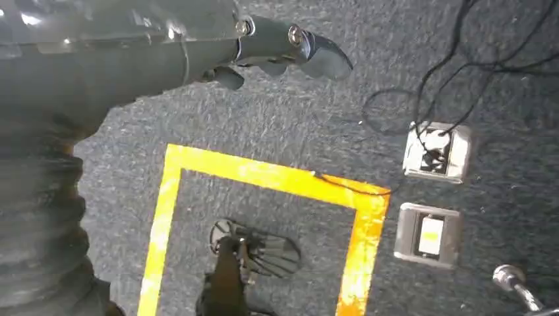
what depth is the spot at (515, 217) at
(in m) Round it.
0.51 meters
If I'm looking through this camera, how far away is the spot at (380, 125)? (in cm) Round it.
57 centimeters
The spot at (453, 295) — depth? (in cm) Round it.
53 centimeters
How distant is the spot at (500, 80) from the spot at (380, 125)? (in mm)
225 millimeters
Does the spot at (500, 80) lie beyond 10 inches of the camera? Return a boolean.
true
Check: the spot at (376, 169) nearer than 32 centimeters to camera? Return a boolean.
false
